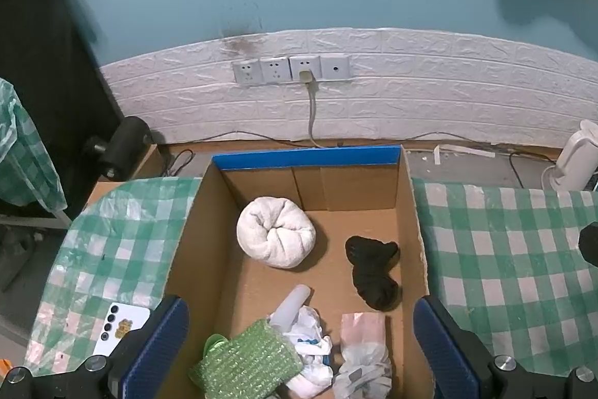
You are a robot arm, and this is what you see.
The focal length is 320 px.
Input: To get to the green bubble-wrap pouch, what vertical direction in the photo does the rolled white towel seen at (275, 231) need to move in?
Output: Down.
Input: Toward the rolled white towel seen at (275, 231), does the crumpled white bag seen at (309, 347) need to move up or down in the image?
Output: Up.
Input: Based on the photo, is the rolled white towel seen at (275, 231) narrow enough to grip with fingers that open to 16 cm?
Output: Yes.
